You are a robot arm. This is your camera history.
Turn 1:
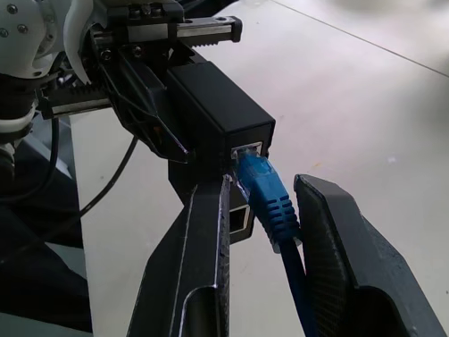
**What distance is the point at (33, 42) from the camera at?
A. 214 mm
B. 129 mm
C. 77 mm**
A

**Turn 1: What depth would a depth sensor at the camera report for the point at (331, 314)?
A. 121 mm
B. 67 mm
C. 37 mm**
B

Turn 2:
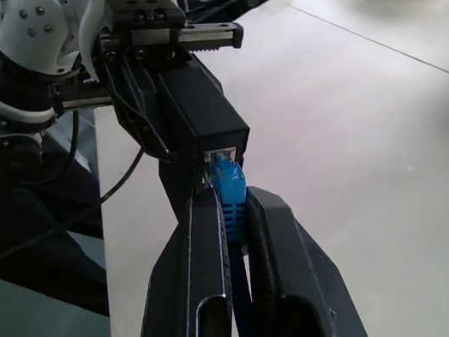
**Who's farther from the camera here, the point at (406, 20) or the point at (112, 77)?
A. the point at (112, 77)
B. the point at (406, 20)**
B

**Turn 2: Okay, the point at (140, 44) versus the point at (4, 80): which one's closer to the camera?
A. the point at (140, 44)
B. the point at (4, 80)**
A

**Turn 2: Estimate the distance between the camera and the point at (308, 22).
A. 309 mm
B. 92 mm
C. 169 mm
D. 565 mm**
D

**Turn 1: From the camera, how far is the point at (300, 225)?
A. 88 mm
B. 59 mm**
A

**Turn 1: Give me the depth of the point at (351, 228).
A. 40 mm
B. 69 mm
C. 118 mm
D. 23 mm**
B

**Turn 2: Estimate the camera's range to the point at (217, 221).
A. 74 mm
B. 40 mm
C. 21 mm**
A

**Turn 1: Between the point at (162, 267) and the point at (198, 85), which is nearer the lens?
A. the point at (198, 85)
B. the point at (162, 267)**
B

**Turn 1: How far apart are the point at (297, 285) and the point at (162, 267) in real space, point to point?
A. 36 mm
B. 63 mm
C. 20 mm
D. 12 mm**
A

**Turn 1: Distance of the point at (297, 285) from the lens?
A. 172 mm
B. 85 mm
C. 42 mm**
B

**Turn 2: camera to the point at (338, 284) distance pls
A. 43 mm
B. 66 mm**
B

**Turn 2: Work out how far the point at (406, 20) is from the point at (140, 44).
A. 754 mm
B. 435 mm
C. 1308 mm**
B

